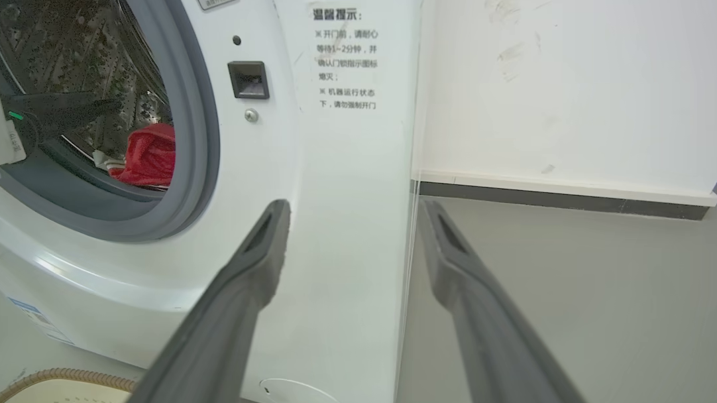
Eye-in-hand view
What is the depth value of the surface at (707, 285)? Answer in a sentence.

Along the camera's viewing axis, the surface at (707, 285) is 62.1 centimetres out.

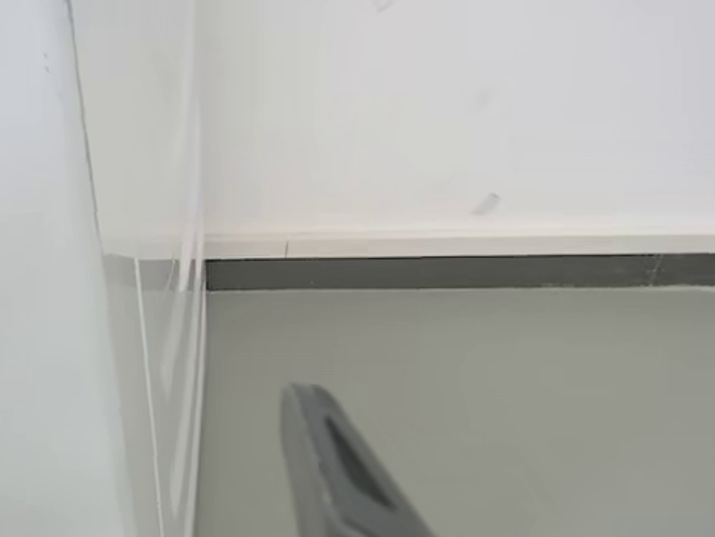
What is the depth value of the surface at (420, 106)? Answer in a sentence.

Along the camera's viewing axis, the surface at (420, 106) is 83.5 centimetres out.

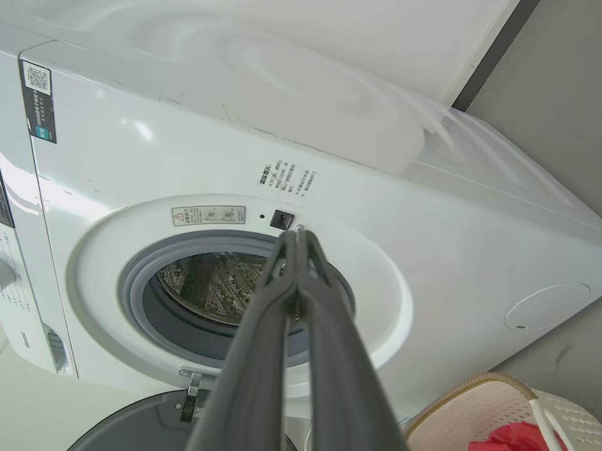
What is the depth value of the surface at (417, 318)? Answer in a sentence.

Along the camera's viewing axis, the surface at (417, 318) is 43.5 centimetres out.

